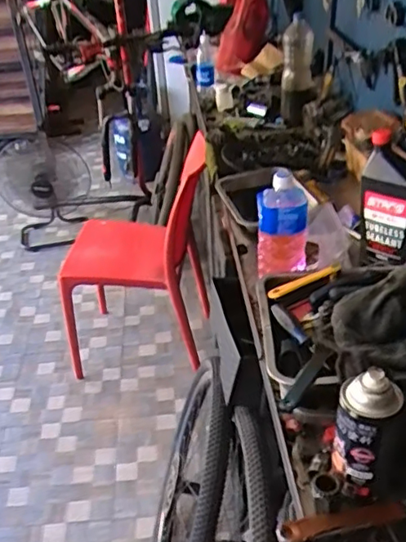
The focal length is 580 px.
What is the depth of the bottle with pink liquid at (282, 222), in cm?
98.7
